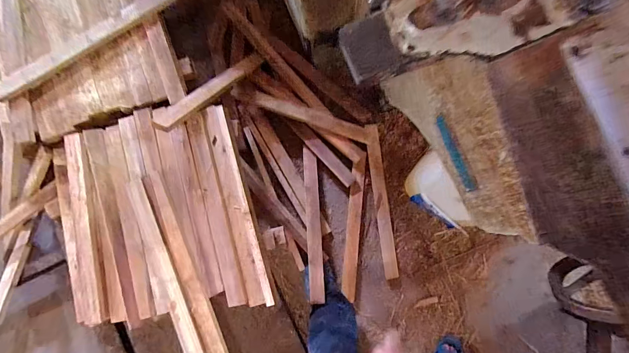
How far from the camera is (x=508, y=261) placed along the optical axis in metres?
1.060

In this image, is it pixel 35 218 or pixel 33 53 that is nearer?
pixel 33 53

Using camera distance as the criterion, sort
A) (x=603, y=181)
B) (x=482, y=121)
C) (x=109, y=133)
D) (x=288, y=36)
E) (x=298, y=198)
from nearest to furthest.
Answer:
1. (x=603, y=181)
2. (x=482, y=121)
3. (x=109, y=133)
4. (x=298, y=198)
5. (x=288, y=36)

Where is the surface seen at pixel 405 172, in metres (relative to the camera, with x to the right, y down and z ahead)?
(0.311, -0.015, 1.103)

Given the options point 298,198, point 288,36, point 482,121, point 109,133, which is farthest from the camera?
point 288,36

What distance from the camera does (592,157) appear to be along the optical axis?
0.301 meters

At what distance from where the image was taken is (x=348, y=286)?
1.064 m

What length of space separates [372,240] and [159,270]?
2.038 feet

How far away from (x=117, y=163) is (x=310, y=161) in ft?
1.764

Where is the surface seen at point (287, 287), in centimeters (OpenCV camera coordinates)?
(-8.4, 36.5, 110.2)

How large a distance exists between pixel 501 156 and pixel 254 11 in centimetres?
101.2

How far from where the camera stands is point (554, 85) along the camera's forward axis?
0.313m

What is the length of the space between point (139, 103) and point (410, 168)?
32.43 inches

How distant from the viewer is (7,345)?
1.151 m

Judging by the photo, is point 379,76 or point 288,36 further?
point 288,36

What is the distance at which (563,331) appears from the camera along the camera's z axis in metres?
0.988

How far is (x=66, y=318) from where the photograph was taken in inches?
44.06

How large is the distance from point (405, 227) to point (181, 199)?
0.688 metres

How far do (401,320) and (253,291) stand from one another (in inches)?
20.35

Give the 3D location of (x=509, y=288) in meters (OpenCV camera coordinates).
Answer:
(0.652, 0.371, 1.064)

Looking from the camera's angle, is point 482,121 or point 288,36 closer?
point 482,121

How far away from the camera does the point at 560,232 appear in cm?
39.5

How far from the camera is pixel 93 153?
0.850m
